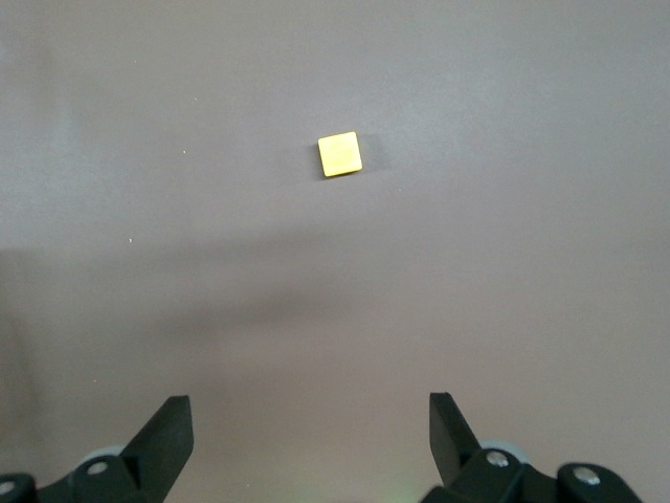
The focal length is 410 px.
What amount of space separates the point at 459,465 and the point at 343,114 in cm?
51.2

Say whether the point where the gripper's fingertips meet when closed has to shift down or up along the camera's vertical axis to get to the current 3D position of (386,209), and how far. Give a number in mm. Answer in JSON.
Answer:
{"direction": "up", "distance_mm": 123}

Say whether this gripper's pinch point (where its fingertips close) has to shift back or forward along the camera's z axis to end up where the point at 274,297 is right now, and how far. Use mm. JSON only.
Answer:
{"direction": "forward", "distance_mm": 445}

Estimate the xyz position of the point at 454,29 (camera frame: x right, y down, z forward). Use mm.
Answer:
(158, -300, 541)

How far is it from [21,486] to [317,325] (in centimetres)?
52.6

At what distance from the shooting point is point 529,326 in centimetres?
61.6

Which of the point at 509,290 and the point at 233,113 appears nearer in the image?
the point at 233,113

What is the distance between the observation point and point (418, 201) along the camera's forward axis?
583 mm

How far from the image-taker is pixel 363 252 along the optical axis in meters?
0.596

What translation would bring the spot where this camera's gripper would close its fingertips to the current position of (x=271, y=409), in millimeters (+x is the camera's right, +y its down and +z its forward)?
(-94, 188, 478)

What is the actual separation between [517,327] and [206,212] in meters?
0.497

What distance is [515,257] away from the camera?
0.597 metres

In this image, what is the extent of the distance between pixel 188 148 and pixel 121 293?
9.54 inches

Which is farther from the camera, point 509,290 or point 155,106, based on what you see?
point 509,290

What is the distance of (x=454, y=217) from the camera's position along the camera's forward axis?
0.587 meters

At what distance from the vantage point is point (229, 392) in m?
0.637

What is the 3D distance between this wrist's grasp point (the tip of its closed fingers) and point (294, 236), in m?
0.440

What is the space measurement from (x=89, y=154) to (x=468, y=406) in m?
0.683

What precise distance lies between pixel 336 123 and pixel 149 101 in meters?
0.262

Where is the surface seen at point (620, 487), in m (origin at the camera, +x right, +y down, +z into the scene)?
(0.065, 0.054, 0.093)

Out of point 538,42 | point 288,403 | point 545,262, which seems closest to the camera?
point 538,42

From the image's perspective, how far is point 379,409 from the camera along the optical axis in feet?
2.105

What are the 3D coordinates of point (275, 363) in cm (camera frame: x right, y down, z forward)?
(-9.6, 17.0, 62.8)

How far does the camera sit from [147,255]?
23.51 inches

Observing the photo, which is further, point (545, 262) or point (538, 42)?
point (545, 262)

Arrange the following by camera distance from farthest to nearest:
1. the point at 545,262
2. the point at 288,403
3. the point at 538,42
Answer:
1. the point at 288,403
2. the point at 545,262
3. the point at 538,42

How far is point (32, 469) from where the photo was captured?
662 millimetres
